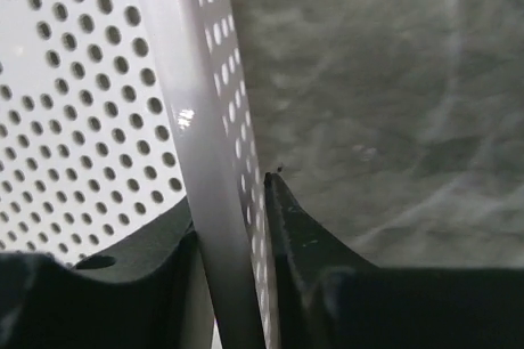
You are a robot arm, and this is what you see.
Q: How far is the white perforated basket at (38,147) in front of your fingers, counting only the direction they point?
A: 3.4 cm along the approach axis.
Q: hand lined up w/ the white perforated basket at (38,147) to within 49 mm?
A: No
